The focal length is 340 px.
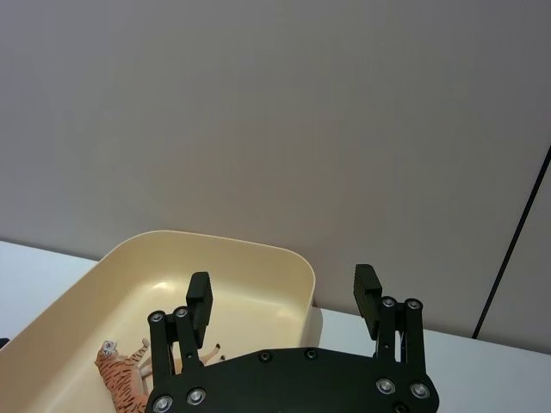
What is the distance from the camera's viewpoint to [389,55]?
0.24 meters

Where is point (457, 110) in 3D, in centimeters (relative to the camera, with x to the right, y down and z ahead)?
(13.1, -6.9, 24.1)

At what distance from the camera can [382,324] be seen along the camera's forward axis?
14.3cm

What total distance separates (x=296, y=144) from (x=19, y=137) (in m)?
0.35

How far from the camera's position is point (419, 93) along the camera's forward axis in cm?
24.3

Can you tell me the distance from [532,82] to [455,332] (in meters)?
0.27

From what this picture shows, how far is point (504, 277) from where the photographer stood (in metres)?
0.31

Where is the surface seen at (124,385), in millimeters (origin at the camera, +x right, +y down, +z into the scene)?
(-144, 171, 322)

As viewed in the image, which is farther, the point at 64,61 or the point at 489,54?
the point at 64,61

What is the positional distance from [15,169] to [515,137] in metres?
0.56

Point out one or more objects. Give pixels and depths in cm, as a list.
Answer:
- box (284, 263): 38.0 cm

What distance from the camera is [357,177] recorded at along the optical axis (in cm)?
29.8

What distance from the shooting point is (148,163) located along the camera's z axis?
371 millimetres

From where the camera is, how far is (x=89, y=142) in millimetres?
379

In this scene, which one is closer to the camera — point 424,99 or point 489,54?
point 489,54

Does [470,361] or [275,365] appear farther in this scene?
[470,361]

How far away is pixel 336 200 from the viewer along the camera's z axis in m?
0.32

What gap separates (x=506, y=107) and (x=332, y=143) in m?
0.12
